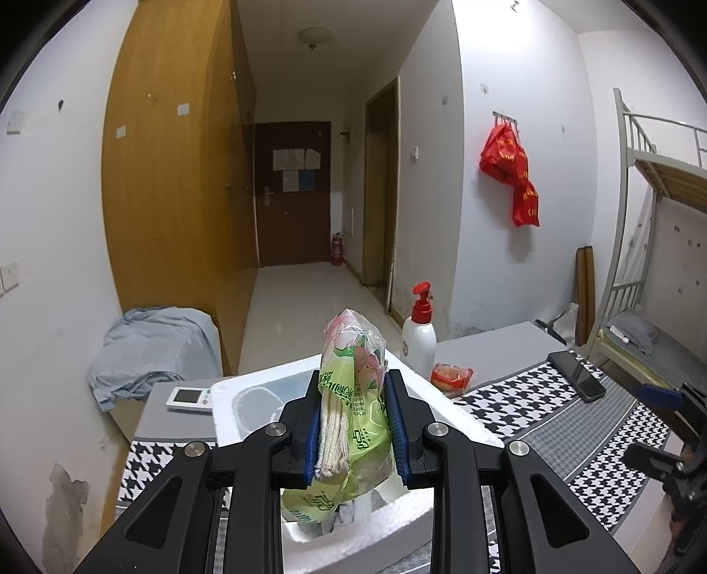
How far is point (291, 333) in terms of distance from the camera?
2.103 meters

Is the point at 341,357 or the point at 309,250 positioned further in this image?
the point at 309,250

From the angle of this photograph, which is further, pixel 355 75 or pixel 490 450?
pixel 355 75

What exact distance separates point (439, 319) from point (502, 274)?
19.69 inches

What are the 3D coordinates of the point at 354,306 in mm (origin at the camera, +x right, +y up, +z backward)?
(-10, 12, -2599)

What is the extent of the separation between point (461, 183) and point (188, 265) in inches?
56.47

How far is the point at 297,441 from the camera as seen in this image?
0.241 feet

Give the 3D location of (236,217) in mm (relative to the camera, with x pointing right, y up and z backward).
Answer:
(-971, 736, -1977)

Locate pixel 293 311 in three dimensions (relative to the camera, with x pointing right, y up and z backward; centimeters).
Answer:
(-57.1, -4.1, -246.8)

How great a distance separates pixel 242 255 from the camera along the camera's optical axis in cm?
232.5

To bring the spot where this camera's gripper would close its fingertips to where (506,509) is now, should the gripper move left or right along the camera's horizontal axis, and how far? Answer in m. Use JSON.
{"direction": "right", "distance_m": 0.041}

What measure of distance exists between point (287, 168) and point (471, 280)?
294.2 cm

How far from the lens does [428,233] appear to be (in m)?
1.647

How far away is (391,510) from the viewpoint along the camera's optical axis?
0.119 m

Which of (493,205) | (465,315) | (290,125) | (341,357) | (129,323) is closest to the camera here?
(341,357)

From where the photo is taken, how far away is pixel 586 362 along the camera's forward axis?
47.0 centimetres

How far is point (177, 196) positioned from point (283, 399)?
3.997 ft

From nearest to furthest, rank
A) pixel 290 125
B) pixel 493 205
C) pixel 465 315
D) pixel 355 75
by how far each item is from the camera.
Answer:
pixel 493 205, pixel 465 315, pixel 355 75, pixel 290 125

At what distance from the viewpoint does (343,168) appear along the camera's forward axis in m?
3.356

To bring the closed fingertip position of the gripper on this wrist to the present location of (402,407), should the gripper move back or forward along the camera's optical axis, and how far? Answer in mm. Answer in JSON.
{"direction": "back", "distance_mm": 39}

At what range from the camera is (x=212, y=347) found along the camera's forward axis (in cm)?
118.4

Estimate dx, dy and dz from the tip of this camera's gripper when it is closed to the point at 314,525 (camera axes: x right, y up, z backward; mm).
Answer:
(-40, -178, -70)

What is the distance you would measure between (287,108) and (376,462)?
4.030 meters

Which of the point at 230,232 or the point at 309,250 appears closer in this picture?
the point at 230,232

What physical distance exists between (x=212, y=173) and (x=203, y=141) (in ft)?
0.787

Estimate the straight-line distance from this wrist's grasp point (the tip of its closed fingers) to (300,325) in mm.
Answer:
2159

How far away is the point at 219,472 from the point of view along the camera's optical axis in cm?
6.1
